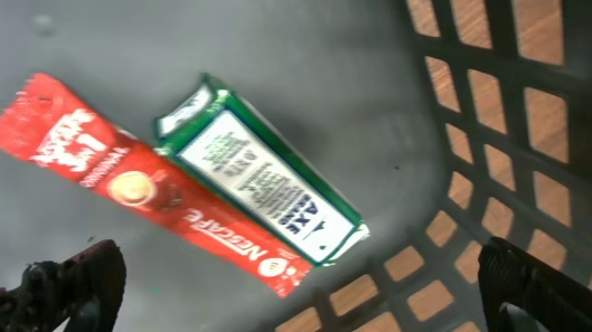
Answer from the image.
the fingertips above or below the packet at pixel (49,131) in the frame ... Below.
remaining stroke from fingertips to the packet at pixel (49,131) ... 5.1 centimeters.
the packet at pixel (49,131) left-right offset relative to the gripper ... 9.5 centimeters to the left.
